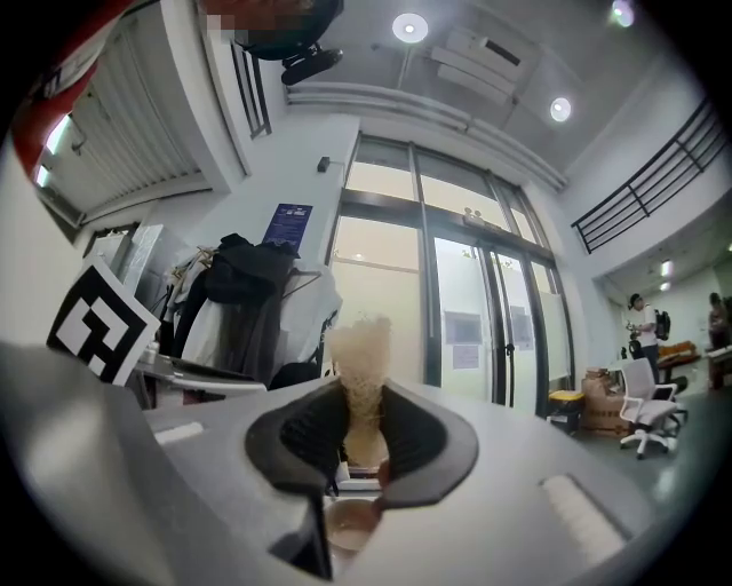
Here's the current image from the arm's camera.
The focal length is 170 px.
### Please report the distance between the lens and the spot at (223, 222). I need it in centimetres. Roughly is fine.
115

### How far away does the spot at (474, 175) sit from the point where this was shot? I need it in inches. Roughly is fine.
98

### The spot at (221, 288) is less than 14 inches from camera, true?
No.

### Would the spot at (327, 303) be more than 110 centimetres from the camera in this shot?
No.

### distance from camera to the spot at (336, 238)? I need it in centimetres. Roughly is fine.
162

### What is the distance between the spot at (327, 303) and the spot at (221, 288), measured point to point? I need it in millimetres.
457

